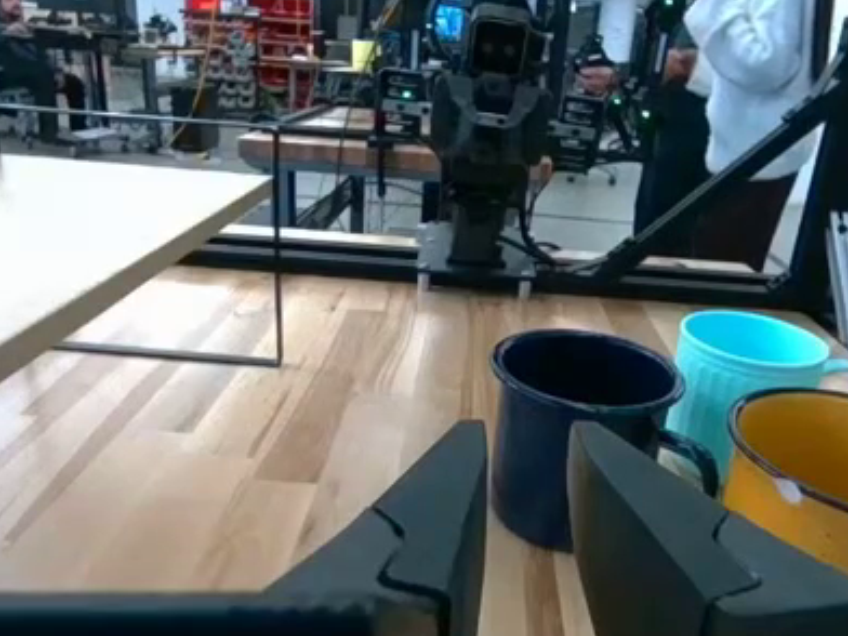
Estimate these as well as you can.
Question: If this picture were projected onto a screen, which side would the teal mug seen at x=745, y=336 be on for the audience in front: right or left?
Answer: right

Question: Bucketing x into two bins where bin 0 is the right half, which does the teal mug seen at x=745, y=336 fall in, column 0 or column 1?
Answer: column 0

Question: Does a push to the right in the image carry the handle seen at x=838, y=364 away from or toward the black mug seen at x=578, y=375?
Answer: away from

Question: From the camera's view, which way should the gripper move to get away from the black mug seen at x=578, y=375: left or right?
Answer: left

